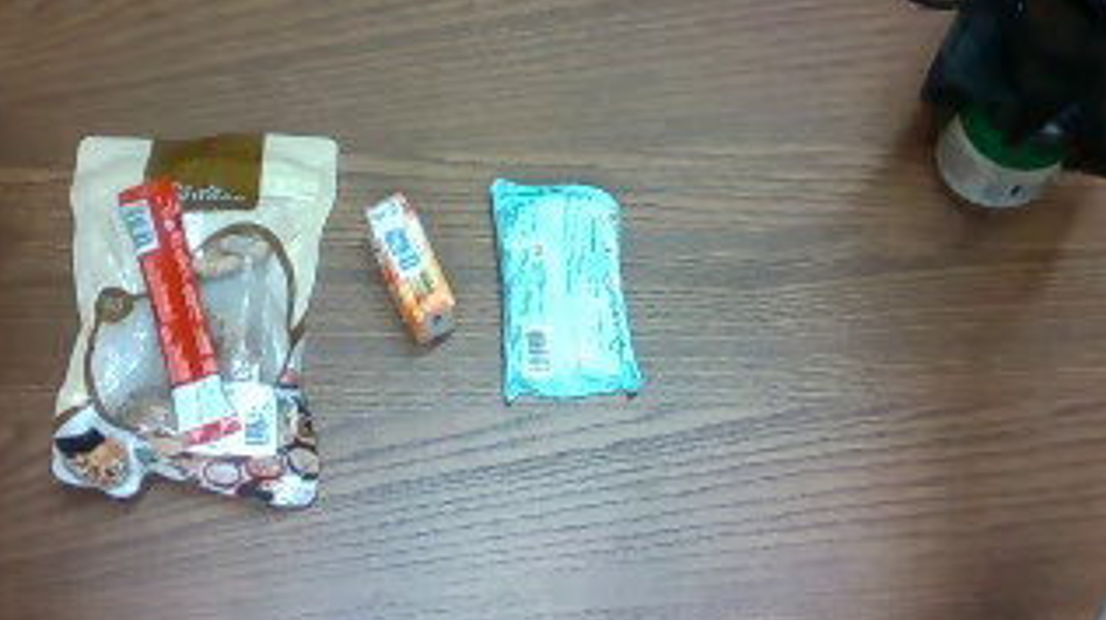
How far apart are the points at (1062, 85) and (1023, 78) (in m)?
0.02
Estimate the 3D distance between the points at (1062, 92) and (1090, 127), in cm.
3.0
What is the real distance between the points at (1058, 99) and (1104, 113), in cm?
2.9
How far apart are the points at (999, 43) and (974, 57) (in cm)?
1.5
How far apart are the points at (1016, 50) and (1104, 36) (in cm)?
6.2
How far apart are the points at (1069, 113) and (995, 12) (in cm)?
6.7
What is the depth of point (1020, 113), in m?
0.83
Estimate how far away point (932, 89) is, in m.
0.86
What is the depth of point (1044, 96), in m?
0.81
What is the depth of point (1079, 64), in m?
0.77
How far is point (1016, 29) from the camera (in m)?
0.80
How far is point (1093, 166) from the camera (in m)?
0.84
